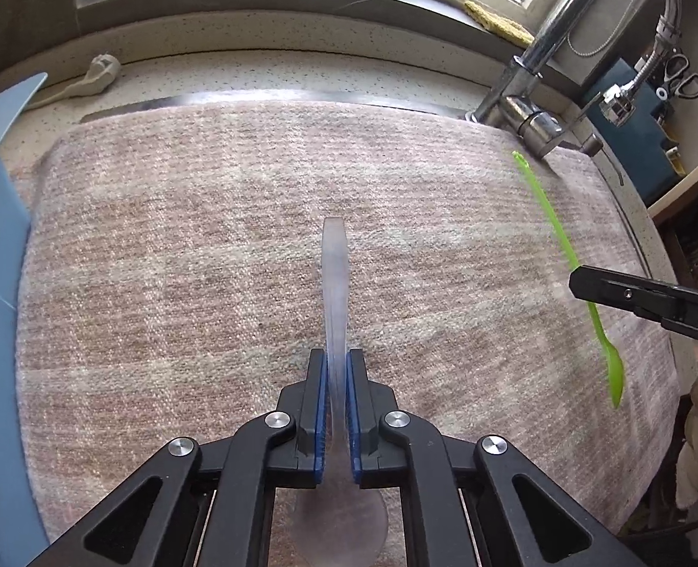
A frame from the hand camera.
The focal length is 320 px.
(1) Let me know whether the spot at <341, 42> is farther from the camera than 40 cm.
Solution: No
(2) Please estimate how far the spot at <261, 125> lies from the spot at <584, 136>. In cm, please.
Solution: Just about 58.6 cm.
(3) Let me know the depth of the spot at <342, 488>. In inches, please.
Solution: It's about 4.3 in away.
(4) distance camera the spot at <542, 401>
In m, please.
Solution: It's roughly 0.147 m from the lens.
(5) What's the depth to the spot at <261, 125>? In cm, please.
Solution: Looks like 17.1 cm.
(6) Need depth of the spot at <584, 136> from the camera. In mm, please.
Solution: The camera is 418 mm from the spot at <584, 136>.
